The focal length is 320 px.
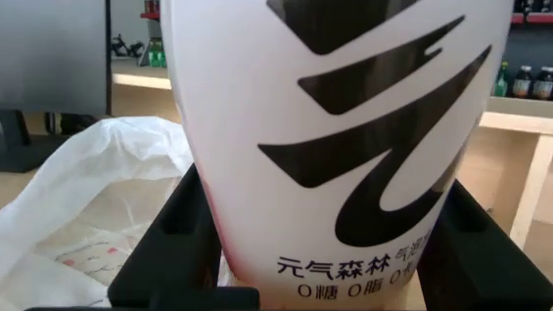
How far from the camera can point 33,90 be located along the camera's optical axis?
650 mm

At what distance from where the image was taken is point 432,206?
0.069 m

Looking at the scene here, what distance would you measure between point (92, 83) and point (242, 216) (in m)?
0.667

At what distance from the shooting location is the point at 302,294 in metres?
0.078

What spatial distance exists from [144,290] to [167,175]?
1.535ft

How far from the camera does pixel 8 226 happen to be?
1.157 feet

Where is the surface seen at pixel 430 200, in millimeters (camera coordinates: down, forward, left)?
(10, 67, -33)

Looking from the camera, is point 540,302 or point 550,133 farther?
point 550,133

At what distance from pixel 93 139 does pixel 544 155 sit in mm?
568

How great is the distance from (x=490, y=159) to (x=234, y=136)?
522 mm

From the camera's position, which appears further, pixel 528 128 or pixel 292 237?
pixel 528 128

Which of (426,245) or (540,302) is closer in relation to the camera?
(540,302)

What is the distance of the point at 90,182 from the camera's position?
1.510ft

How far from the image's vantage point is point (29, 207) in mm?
374

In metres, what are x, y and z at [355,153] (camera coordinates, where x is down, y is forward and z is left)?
(0.000, 0.055, -0.014)

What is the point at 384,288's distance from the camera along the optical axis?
3.12 inches

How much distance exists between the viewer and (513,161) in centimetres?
41.8

